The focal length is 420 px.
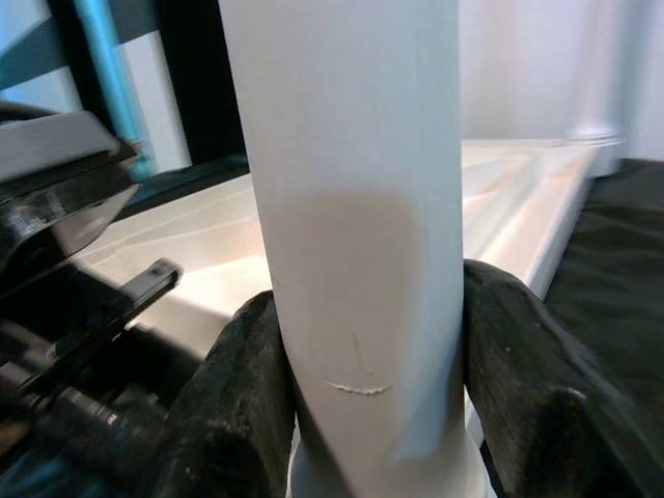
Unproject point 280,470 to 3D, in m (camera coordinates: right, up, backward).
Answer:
(-0.008, -0.035, -0.065)

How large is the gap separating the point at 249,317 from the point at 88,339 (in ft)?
0.225

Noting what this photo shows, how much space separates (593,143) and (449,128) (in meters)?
0.575

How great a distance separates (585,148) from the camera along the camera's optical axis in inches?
21.08

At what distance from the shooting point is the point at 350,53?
0.055m

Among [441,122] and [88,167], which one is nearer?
[441,122]

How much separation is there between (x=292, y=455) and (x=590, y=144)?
0.589 m

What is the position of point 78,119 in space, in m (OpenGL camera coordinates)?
(-0.059, 0.029, -0.098)

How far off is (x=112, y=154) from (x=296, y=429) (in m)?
0.078

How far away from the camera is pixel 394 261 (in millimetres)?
61

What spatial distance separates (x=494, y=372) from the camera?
6.4 cm

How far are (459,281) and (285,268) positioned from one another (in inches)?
1.16

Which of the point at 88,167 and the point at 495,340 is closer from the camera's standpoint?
the point at 495,340

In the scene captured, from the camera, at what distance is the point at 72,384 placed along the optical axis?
4.35 inches

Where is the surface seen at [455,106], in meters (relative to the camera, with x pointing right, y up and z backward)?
(0.019, 0.021, -0.065)

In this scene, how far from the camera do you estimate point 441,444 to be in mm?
76

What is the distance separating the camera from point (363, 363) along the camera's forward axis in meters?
0.066

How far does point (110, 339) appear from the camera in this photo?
126 mm

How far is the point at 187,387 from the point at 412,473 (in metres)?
0.042

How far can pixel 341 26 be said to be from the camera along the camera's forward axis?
0.053 metres
